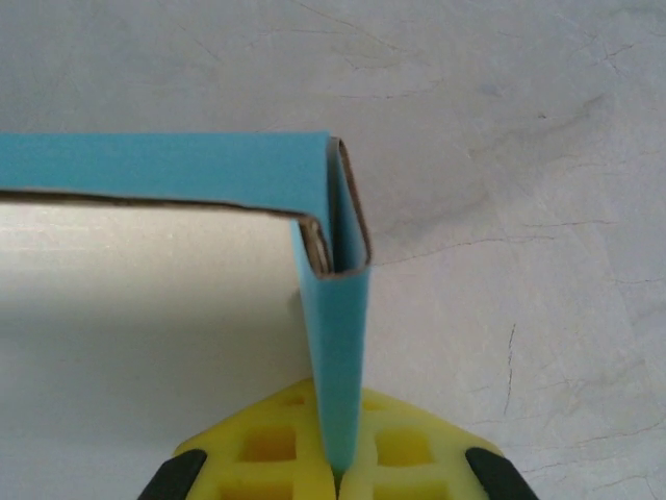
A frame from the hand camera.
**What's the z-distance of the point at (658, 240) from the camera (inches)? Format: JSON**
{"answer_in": 9.3}

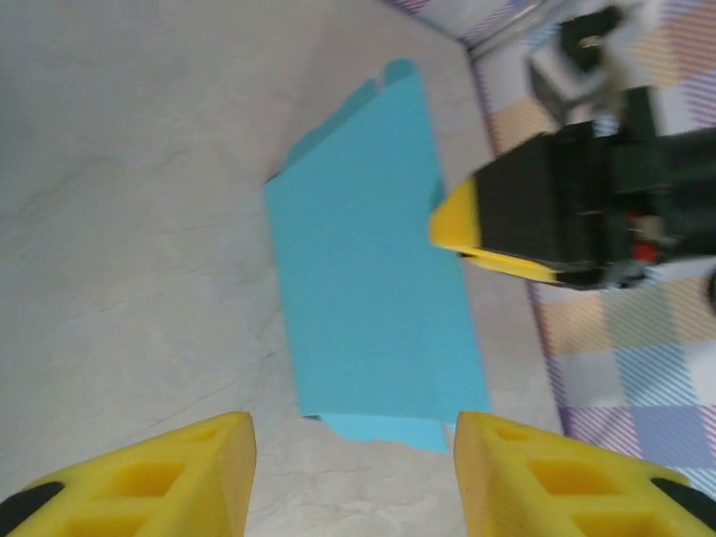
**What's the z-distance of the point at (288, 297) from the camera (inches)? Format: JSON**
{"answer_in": 14.1}

